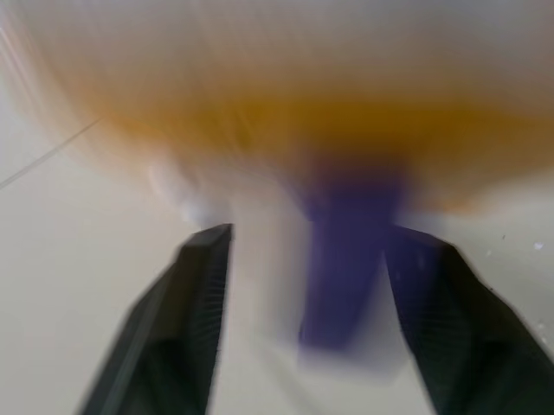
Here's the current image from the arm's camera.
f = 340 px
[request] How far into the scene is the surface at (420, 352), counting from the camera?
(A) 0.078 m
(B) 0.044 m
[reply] A
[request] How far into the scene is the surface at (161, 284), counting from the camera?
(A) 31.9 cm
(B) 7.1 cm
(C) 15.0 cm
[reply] B
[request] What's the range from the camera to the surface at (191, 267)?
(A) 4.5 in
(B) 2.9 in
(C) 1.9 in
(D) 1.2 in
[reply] B
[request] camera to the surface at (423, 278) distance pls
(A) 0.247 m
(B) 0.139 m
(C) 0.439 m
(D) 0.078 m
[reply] D
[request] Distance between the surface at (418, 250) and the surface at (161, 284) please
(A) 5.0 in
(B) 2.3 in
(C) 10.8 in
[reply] B
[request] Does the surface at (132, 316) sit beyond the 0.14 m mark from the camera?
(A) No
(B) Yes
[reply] A
